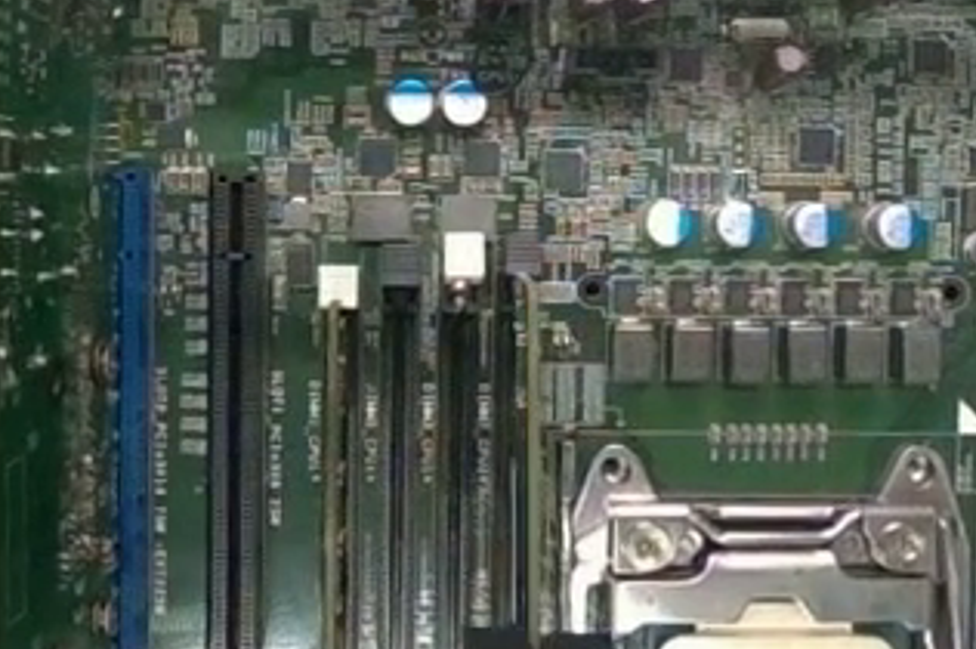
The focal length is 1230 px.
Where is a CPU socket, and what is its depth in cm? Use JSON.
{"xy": [773, 644], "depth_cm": 21.6}
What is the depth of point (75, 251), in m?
0.180
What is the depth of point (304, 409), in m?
0.220
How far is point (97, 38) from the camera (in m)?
0.191
